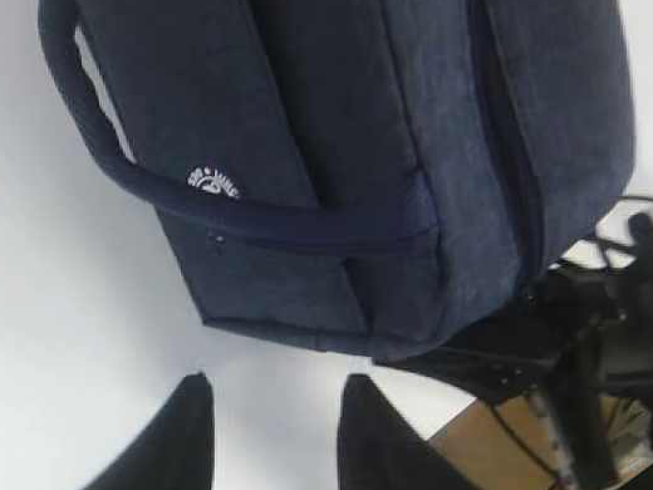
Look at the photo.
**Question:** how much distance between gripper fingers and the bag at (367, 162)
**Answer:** 9 centimeters away.

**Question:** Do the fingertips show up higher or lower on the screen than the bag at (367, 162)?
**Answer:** The fingertips are lower in the picture.

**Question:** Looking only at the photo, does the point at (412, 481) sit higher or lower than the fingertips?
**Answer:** The point at (412, 481) is lower in the photo.

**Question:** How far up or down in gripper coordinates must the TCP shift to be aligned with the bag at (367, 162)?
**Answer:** Move 3 centimeters up.

